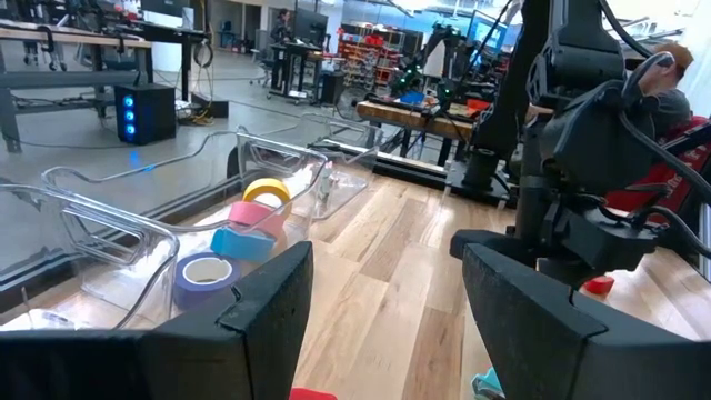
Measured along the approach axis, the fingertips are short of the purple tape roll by 20 cm.
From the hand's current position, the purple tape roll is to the left.
